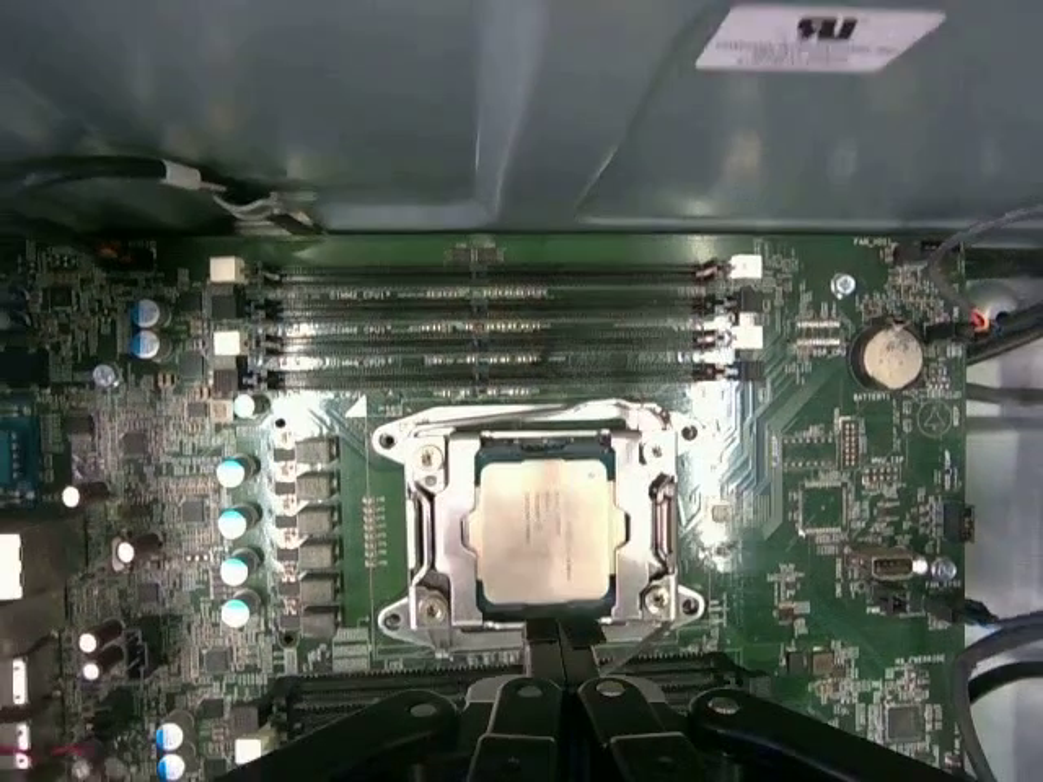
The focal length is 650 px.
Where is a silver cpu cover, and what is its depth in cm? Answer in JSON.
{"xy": [541, 512], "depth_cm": 19.4}
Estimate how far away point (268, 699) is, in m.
0.184
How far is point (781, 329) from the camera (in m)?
0.207
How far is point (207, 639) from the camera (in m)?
0.194
